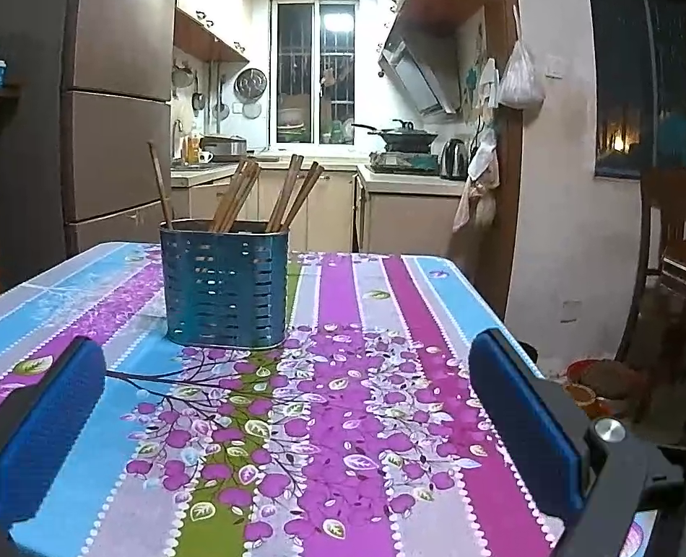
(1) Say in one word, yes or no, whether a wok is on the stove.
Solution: Yes
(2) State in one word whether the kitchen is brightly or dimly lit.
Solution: Brightly
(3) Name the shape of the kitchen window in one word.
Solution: Rectangular
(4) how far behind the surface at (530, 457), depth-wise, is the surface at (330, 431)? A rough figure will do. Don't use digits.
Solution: two hundred ninety millimetres
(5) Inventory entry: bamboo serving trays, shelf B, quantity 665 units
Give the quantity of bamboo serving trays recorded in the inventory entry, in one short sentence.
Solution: The recorded quantity is 665 units.
